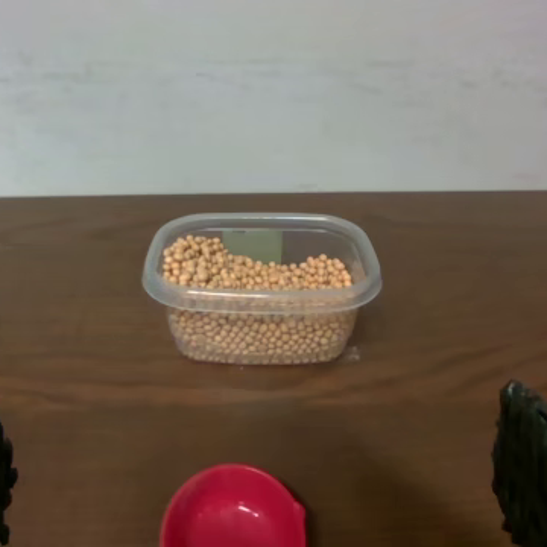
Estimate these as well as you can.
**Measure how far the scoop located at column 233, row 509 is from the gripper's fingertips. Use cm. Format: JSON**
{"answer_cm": 16.1}

